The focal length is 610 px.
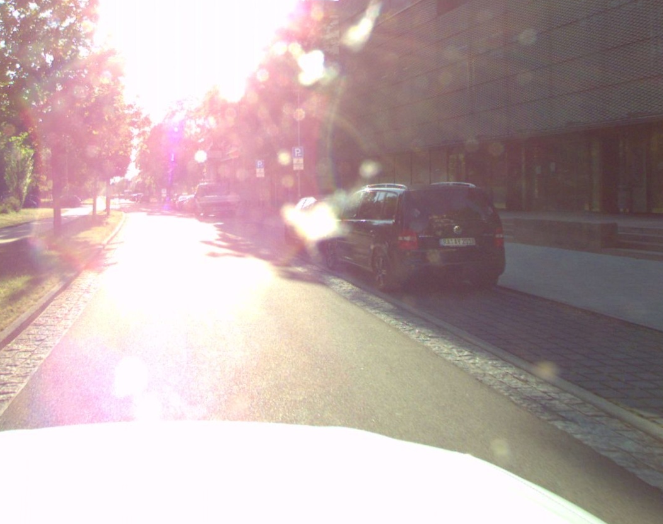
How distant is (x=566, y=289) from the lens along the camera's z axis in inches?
421

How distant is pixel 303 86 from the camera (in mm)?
36375

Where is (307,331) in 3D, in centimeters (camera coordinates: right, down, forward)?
(-37, 82, 772)

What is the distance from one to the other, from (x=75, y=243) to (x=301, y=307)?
1071 cm

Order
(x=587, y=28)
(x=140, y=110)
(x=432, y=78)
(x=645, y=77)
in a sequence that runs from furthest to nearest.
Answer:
(x=432, y=78), (x=140, y=110), (x=587, y=28), (x=645, y=77)

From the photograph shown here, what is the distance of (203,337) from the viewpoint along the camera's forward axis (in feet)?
23.1

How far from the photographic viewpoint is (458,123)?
2669 centimetres

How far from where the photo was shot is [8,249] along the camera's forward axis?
15.8m

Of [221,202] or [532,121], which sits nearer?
[532,121]

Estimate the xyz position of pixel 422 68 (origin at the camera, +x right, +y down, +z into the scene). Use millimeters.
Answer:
(3769, -8542, 28540)

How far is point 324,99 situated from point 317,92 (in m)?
0.74

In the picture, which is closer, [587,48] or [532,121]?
[587,48]

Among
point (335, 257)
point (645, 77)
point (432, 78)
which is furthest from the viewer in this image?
point (432, 78)

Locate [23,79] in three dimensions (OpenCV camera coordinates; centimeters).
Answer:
(-812, -475, 1445)

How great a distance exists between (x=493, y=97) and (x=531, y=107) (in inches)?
78.1

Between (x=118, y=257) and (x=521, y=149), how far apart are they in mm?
15731

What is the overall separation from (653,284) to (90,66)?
42.7 ft

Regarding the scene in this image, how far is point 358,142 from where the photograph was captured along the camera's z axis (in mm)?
35723

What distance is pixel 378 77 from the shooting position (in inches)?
1264

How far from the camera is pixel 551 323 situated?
8573 mm

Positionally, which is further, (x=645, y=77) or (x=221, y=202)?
(x=221, y=202)

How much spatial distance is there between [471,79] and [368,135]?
8.66 m

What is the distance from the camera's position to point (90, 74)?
49.7 ft
